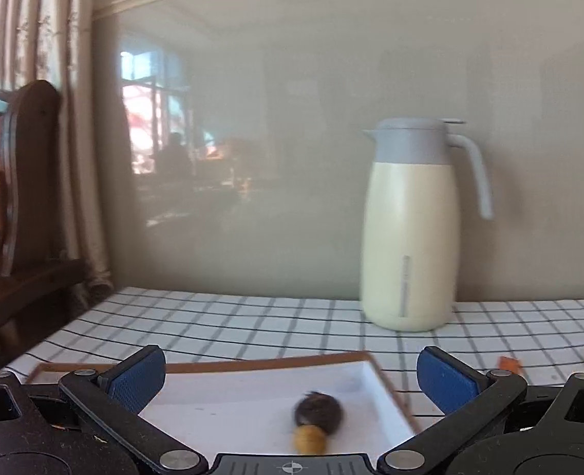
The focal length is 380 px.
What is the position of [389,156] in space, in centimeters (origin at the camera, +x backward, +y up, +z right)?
(-47.3, 10.4, 12.4)

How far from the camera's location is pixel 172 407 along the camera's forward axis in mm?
336

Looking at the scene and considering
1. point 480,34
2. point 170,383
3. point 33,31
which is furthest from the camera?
point 33,31

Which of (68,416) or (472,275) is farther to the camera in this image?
(472,275)

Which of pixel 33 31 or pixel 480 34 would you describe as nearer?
pixel 480 34

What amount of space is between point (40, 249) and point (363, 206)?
57.6cm

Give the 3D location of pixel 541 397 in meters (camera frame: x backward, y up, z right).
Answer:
(-0.079, -0.041, 0.065)

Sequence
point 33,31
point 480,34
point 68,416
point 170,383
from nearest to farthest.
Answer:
point 68,416, point 170,383, point 480,34, point 33,31

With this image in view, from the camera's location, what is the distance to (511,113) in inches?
21.05

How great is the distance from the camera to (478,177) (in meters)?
0.46

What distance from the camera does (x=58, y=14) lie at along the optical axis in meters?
0.57

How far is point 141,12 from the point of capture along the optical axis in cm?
61.3

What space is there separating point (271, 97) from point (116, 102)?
0.31 m

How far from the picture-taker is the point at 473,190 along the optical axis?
1.878 feet

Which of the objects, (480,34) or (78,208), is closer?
(480,34)

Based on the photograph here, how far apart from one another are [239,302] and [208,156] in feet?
0.83

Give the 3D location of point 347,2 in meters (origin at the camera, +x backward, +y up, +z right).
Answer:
(-0.549, 0.391, 0.091)

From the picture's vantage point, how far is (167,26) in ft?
2.01

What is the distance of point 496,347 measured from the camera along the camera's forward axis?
0.43 meters

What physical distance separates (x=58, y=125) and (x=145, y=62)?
20.5 centimetres

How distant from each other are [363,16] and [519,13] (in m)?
0.28

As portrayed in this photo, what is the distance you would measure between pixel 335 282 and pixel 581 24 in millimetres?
672

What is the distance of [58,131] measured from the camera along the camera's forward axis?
621mm
